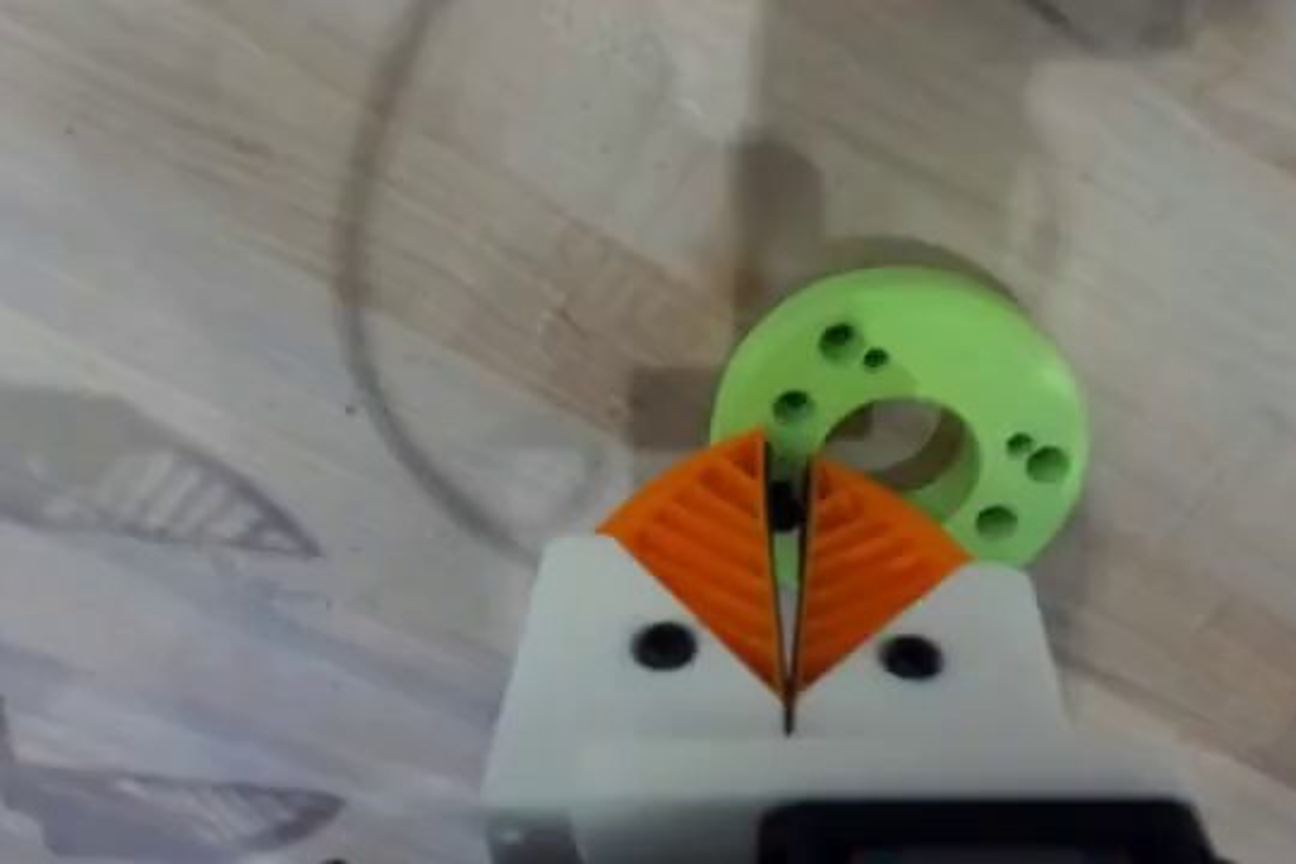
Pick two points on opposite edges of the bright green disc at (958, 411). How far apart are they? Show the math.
True size ~ 8.2 cm
Opposite edges: (762, 324), (1084, 467)
Size in pixels = sqrt((1084 - 762)**2 + (467 - 324)**2) = 352 px
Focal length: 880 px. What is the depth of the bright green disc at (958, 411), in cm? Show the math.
Depth = focal length * true size / size in pixels = 880 * 8.2 / 352 = 20.5 cm
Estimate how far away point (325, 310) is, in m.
0.21
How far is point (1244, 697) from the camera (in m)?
0.26
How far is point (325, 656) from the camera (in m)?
0.26
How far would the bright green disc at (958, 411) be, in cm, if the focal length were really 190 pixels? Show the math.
Depth = focal length * true size / size in pixels = 190 * 8.2 / 352 = 4.4 cm
